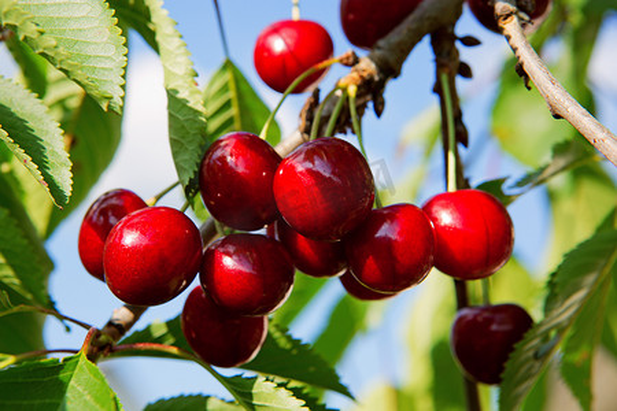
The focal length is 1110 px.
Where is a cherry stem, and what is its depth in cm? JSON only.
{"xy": [359, 130], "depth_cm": 27.9}
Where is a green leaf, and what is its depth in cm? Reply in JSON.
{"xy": [265, 360], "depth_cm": 29.7}
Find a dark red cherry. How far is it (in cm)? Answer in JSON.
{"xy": [324, 188], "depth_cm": 24.7}
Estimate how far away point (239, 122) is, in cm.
34.5
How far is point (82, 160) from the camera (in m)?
0.362
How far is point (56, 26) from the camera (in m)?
0.235
